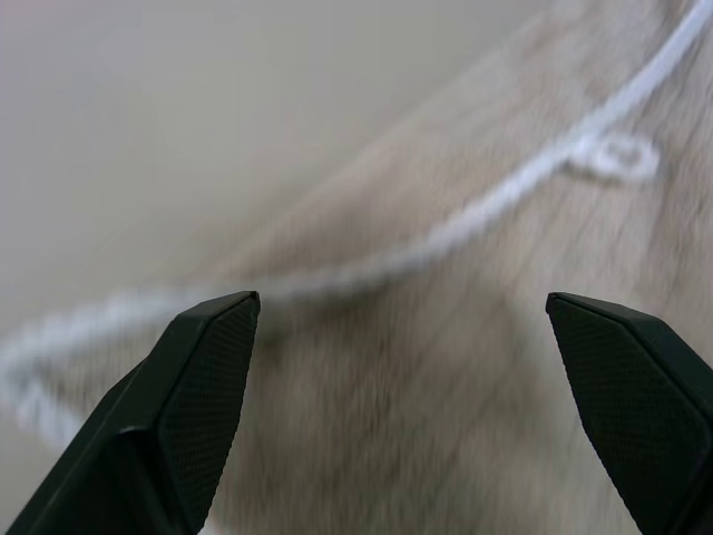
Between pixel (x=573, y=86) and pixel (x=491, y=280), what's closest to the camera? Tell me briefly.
The nearer one is pixel (x=491, y=280).
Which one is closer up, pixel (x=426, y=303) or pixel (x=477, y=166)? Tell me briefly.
pixel (x=426, y=303)
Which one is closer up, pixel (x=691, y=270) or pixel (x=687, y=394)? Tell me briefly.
Pretty sure it's pixel (x=687, y=394).
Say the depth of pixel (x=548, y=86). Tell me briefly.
Its depth is about 0.198 metres.
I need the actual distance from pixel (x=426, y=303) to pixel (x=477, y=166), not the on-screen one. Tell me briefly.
Approximately 0.064 metres.
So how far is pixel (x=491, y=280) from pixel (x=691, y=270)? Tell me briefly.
They're about 0.067 metres apart.
